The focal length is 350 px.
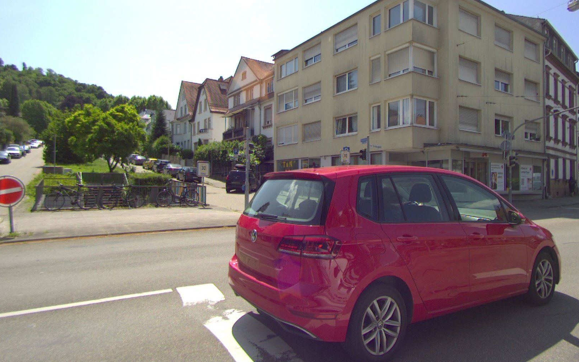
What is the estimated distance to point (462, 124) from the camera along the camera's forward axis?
2233 cm

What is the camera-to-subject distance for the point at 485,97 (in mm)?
23371

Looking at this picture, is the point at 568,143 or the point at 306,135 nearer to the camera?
the point at 306,135

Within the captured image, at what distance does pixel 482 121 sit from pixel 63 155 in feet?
145

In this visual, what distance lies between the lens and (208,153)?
131 feet

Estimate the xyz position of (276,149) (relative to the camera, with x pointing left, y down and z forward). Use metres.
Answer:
(1.17, -2.76, 32.11)

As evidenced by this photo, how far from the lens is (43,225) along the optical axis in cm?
894

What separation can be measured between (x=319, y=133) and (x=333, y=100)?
9.19 ft

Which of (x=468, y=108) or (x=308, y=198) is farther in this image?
(x=468, y=108)

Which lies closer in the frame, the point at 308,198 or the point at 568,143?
the point at 308,198

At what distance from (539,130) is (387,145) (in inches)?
597

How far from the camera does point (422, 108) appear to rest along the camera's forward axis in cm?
2238

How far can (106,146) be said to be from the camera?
28.3 meters

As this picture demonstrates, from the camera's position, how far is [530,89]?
90.2 ft

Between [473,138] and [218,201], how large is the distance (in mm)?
23025

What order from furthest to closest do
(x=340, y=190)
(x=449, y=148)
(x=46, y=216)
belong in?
(x=449, y=148), (x=46, y=216), (x=340, y=190)

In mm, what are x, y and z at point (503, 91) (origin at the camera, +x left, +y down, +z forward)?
(-14906, -6022, 24670)

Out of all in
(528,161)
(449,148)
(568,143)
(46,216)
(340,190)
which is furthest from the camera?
(568,143)

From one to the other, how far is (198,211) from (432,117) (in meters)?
15.6

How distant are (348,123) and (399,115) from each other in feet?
15.7

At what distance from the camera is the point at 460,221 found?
11.8 ft

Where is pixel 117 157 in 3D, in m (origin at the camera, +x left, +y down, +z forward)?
(15.59, -2.09, 31.57)

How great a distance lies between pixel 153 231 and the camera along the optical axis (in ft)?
28.8
